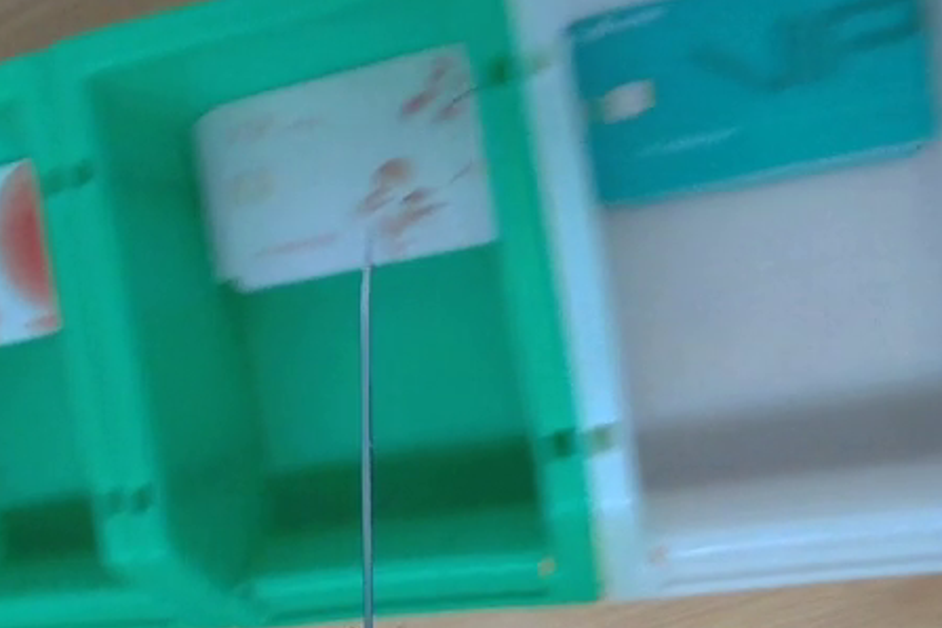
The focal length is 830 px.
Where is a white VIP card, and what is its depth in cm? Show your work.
Pixel: (315, 167)
Opposite edges: (325, 79), (362, 261)
Apparent size = sqrt((362 - 325)^2 + (261 - 79)^2) = 186 px
True size: about 5.6 cm
Depth = focal length * true size / apparent size = 830 * 5.6 / 186 = 25.0 cm
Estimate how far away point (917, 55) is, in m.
0.218
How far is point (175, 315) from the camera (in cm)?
24.5
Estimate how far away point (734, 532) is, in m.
0.222
